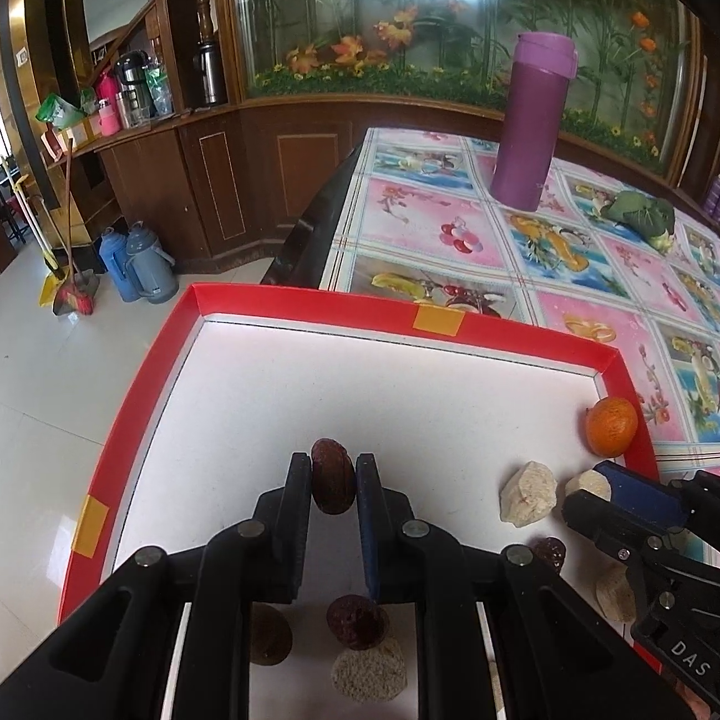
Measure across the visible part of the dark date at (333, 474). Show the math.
True size ≈ 2.9 cm
Edge pixels: (333, 439), (334, 514)
Size in the image = √((334 - 333)² + (514 - 439)²) = 75 px
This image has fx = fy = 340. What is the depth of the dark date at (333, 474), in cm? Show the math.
Distance from the camera = focal length × true size / size in the image = 340 × 2.9 / 75 = 13.1 cm
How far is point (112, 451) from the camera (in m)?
0.120
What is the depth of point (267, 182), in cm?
122.0
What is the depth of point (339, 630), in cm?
8.7
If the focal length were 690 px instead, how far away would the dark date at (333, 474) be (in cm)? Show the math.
Distance from the camera = focal length × true size / size in the image = 690 × 2.9 / 75 = 26.7 cm
